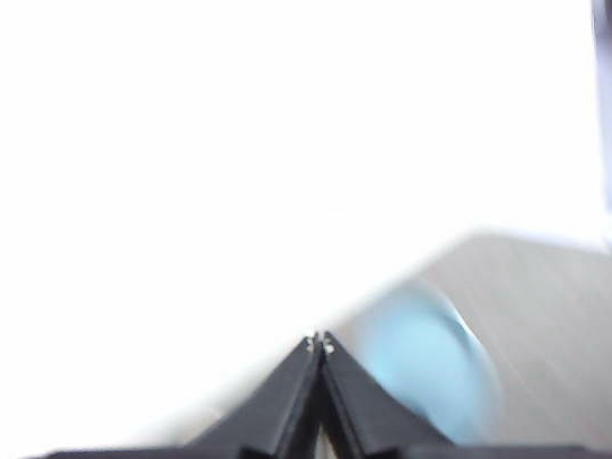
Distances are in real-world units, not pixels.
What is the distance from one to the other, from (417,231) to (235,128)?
54.2cm

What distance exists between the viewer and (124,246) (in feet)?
2.607

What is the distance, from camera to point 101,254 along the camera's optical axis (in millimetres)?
775

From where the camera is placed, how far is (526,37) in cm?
130.7

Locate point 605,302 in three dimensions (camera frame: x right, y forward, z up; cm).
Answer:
(51.1, 86.4, -12.5)

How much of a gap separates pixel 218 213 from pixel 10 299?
329 mm

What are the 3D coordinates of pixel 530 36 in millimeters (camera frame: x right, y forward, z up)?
(569, 1312, 491)

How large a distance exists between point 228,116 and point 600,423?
2.290ft

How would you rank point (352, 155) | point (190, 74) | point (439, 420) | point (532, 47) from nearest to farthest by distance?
1. point (439, 420)
2. point (190, 74)
3. point (352, 155)
4. point (532, 47)

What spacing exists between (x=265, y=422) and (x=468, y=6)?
1220 mm

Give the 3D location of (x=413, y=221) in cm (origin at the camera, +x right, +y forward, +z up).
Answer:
(25.3, 119.6, 1.8)

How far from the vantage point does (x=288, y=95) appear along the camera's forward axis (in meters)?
0.913

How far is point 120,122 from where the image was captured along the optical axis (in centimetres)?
75.3

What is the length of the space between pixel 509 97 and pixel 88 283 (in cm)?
109.6

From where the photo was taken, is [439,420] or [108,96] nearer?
[439,420]

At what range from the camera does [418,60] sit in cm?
108.8

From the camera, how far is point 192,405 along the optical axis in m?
0.905

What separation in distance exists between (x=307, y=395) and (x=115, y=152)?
728 millimetres

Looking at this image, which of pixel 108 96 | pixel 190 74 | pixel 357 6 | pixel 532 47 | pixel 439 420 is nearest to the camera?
pixel 439 420

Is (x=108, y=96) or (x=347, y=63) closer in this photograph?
(x=108, y=96)

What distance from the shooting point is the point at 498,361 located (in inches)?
31.49

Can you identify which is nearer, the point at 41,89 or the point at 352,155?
the point at 41,89

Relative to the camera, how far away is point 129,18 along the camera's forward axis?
2.370 feet
